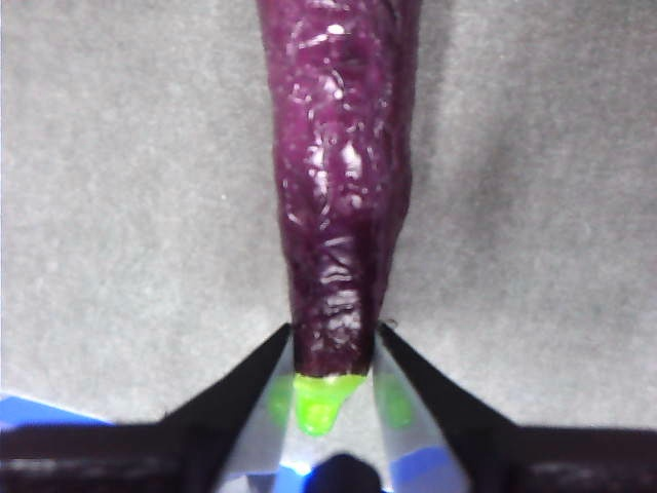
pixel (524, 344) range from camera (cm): 14.0
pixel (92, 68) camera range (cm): 14.6
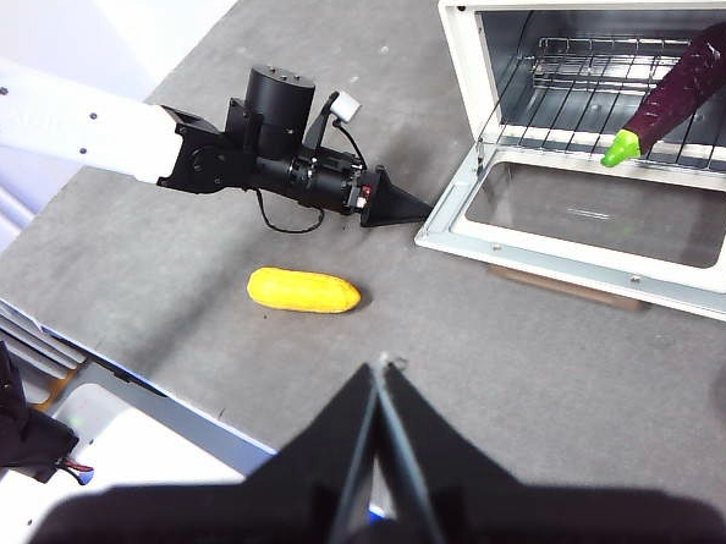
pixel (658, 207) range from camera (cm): 52.1
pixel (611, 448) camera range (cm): 42.1
